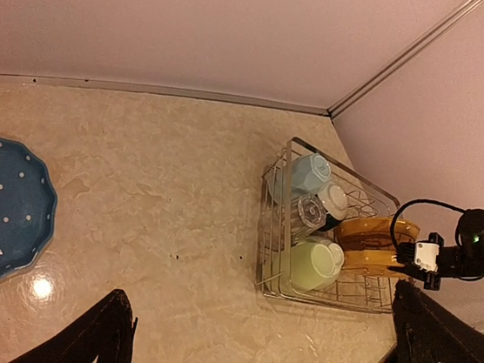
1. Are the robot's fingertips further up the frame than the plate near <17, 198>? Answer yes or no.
no
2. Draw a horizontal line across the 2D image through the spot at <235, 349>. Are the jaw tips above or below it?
above
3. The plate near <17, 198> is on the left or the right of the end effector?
left
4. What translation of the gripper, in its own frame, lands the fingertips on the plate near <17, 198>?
left 12.7 inches, then down 4.2 inches, then forward 8.1 inches
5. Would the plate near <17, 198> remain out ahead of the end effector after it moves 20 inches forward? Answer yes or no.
no
